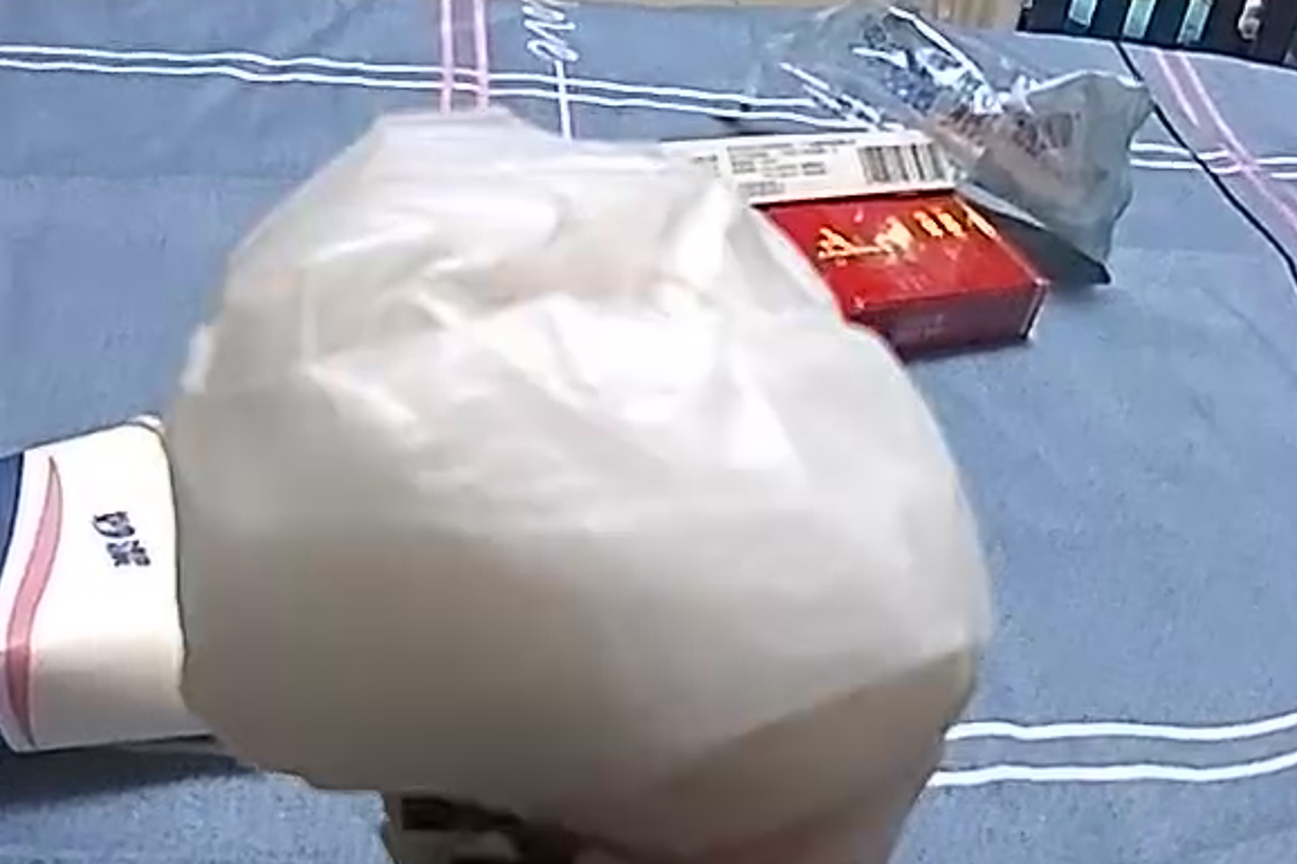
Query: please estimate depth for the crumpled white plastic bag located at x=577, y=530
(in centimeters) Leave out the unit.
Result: 7.2
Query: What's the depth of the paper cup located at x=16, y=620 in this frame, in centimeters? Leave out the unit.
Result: 25.2
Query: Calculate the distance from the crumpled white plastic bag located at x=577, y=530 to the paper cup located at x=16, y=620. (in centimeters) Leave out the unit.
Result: 21.2
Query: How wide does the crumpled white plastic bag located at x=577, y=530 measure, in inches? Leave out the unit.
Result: 2.0
